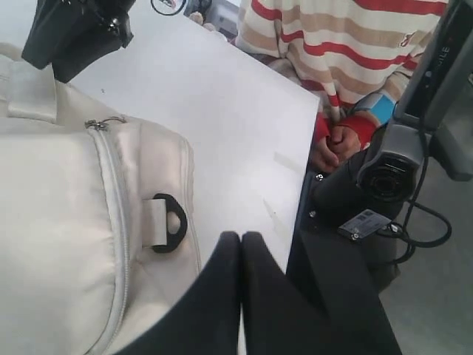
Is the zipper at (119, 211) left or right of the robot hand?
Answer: left
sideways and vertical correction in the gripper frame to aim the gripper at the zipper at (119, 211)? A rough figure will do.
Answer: 7 cm left; 3 cm down
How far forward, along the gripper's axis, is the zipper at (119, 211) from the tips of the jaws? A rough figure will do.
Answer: 9 cm
